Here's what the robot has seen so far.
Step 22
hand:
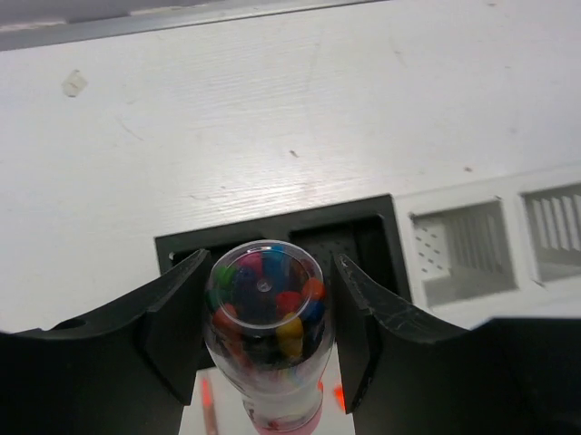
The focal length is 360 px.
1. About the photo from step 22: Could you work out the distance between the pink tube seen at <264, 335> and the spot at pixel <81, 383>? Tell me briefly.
They're about 6.4 cm apart.
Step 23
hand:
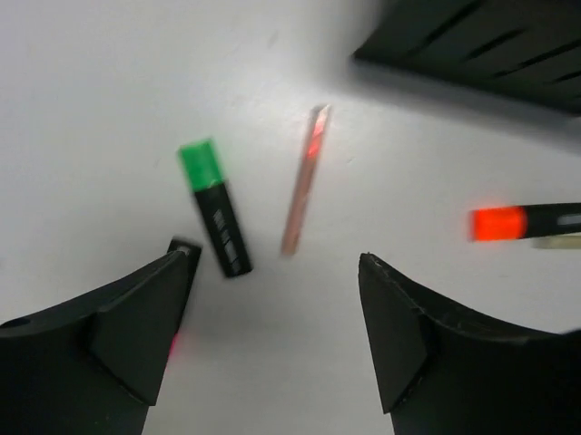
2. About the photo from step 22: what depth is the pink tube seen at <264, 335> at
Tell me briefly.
Estimated at 11.4 cm.
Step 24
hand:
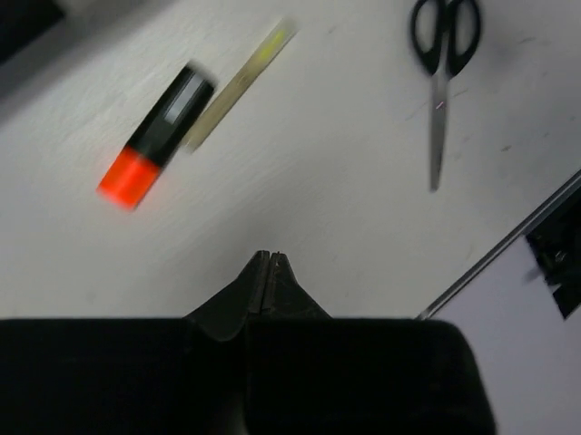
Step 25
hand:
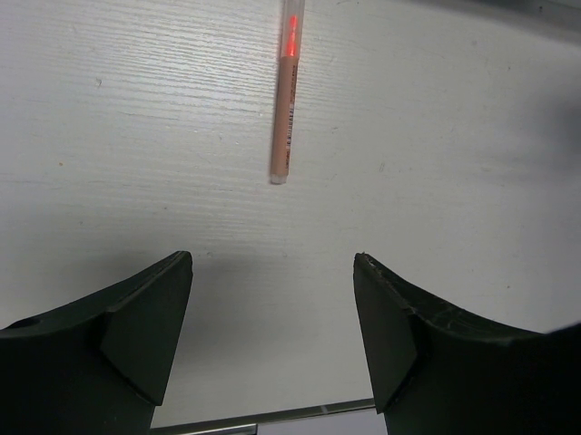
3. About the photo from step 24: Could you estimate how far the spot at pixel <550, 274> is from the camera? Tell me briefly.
Looks like 35.8 cm.
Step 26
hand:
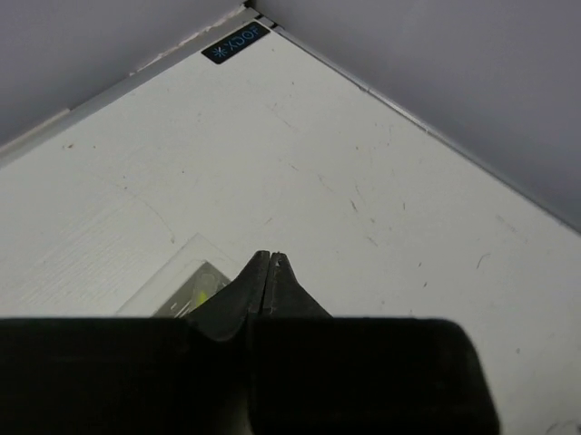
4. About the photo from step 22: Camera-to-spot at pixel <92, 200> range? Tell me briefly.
It's roughly 40.2 cm from the lens.
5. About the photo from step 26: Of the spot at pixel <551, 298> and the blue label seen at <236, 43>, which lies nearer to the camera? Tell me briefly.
The spot at pixel <551, 298> sits closer.
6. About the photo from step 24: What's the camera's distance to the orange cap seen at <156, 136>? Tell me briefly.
Roughly 23.3 cm from the viewpoint.
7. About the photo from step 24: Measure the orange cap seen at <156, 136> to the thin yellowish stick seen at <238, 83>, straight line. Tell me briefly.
6.7 cm
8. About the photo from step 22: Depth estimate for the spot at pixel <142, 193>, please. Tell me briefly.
Around 40.4 cm.
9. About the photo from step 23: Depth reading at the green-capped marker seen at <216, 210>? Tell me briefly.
That's 26.2 cm.
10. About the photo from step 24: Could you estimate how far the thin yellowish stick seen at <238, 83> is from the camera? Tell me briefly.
Approximately 24.7 cm.
